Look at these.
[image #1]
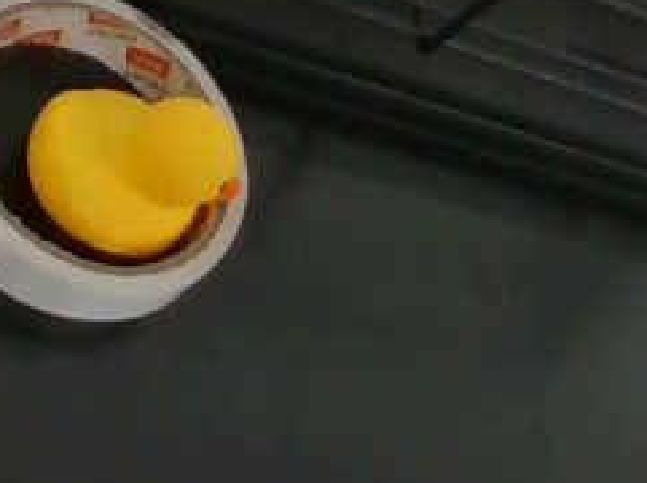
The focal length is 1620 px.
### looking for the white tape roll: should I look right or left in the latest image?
left

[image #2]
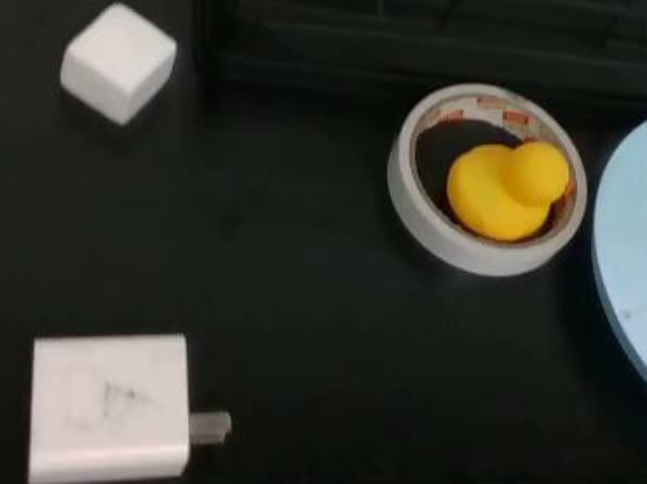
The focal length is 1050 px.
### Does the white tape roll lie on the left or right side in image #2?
right

